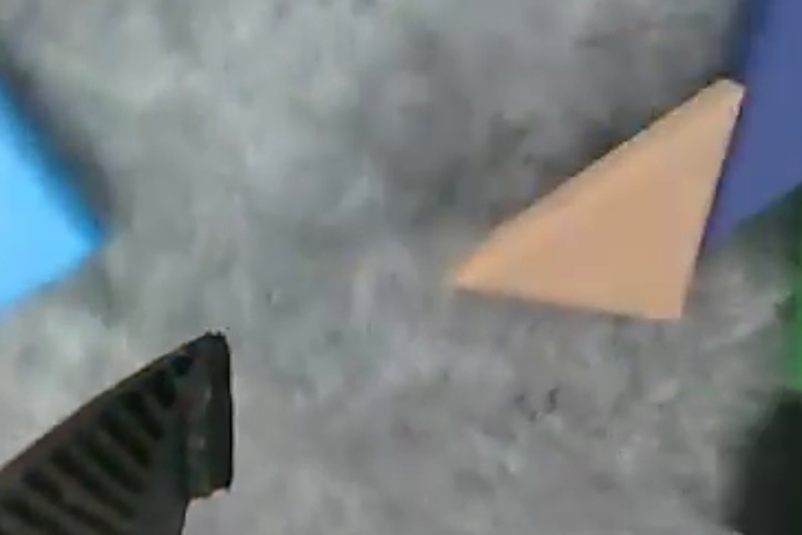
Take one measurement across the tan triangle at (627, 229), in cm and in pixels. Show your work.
Real size ≈ 2.6 cm
Endpoints: (585, 166), (681, 310)
Size in pixels = √((681 − 585)² + (310 − 166)²) = 173 px
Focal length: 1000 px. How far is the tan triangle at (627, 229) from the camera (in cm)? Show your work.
Depth = focal length × real size ÷ size in pixels = 1000 × 2.6 ÷ 173 = 15.0 cm
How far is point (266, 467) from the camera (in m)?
0.16
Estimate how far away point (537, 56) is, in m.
0.14
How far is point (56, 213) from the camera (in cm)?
14.1
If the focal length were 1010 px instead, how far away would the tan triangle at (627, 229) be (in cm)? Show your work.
Depth = focal length × real size ÷ size in pixels = 1010 × 2.6 ÷ 173 = 15.2 cm
